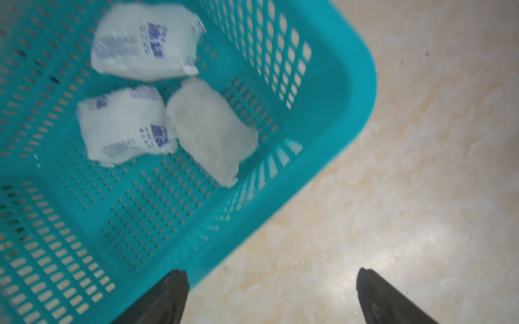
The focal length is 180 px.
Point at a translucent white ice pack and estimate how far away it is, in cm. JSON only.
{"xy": [146, 37], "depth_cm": 15.8}
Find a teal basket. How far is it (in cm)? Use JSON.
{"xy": [100, 228], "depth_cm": 22.8}
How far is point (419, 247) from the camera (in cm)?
18.7
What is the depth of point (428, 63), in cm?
17.0
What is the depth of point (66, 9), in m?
0.16
